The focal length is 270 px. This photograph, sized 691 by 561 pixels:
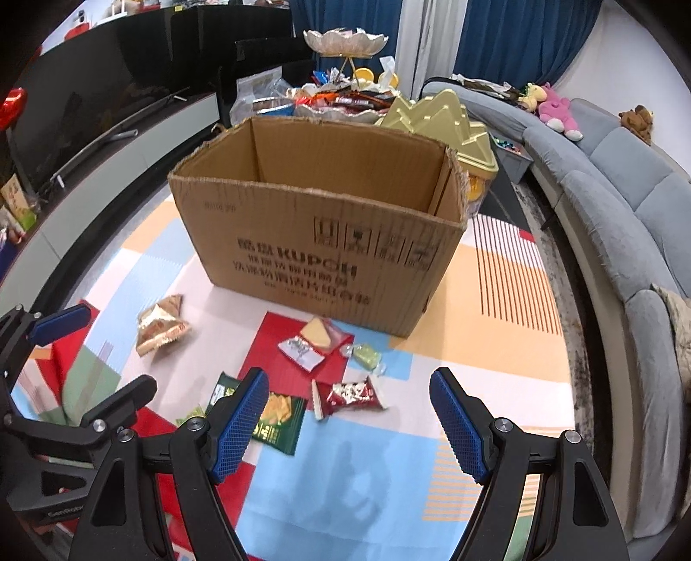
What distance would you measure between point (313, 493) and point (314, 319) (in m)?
0.166

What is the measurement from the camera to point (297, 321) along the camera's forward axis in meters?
0.273

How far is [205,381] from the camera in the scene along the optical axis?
225 millimetres

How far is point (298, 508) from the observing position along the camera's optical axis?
0.549 ft

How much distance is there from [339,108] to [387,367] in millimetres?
471

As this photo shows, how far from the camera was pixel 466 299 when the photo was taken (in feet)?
0.998

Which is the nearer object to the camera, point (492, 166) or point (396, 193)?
point (396, 193)

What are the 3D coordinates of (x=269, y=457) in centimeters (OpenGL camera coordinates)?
(-6.9, -13.8, -19.2)

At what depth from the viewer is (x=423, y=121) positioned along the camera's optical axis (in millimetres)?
319

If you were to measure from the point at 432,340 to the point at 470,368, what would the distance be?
5.3 centimetres

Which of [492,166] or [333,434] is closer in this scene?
[333,434]

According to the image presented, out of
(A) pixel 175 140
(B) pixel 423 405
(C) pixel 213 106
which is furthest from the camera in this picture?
(C) pixel 213 106

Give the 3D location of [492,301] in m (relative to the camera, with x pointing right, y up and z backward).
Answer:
(0.182, -0.006, -0.306)

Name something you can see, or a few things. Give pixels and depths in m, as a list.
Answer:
- red packet (350, 395): 0.213 m
- dark green packet (276, 421): 0.204 m
- open cardboard box (319, 241): 0.182 m
- pale green candy (367, 355): 0.245 m
- gold tin (445, 125): 0.311 m
- red-and-white packet (312, 342): 0.248 m

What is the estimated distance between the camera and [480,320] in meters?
0.288

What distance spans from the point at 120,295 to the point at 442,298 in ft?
1.422

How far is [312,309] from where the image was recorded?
0.266 metres

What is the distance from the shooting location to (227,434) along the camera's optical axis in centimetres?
6.8
